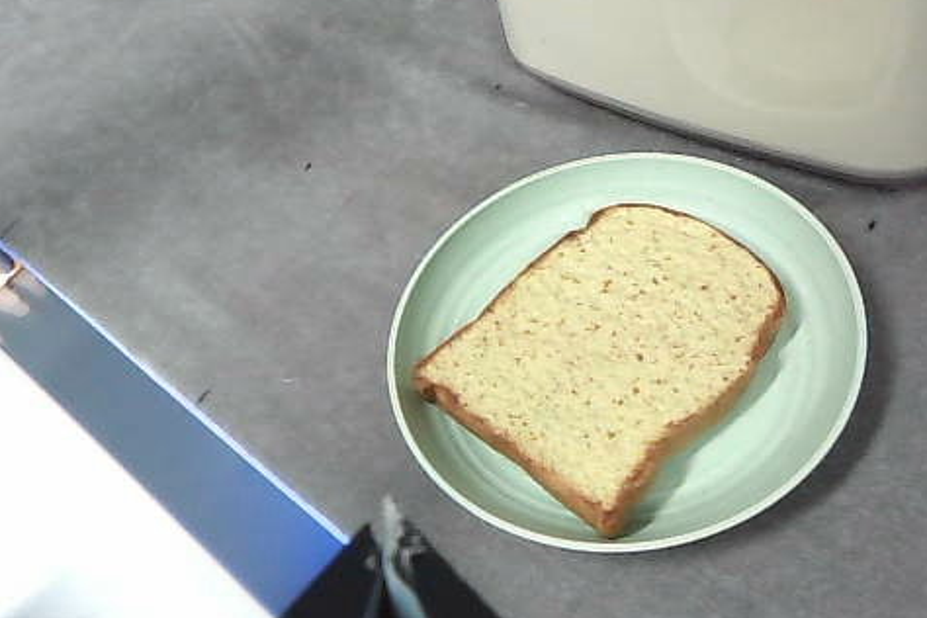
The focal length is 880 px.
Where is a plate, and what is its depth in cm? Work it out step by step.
Position in the image: (757, 454)
Edges: (390, 352), (865, 352)
Size in the image = 865 - 390 = 475 px
Physical size ~ 19.2 cm
Distance = focal length * physical size / size in the image = 880 * 19.2 / 475 = 35.6 cm
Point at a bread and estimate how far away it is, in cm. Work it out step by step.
Position in the image: (622, 343)
Edges: (510, 457), (713, 227)
Size in the image = sqrt((713 - 510)**2 + (457 - 227)**2) = 307 px
Physical size ~ 13.9 cm
Distance = focal length * physical size / size in the image = 880 * 13.9 / 307 = 39.8 cm
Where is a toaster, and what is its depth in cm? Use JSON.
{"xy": [814, 36], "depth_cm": 33.6}
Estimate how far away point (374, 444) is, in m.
0.413
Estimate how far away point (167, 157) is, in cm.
56.0
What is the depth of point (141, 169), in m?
0.561
